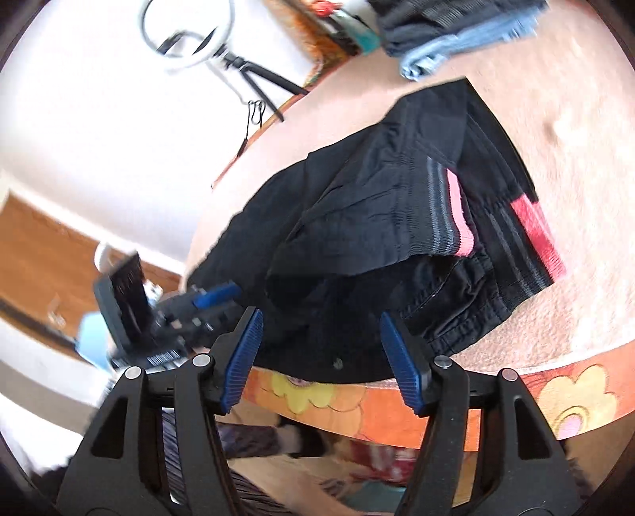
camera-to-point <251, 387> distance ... 24.1 centimeters
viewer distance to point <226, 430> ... 37.1 centimeters
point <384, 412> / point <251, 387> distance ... 16.8 centimeters
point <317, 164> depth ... 25.9 centimeters
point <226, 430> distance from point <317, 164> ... 50.3 centimeters
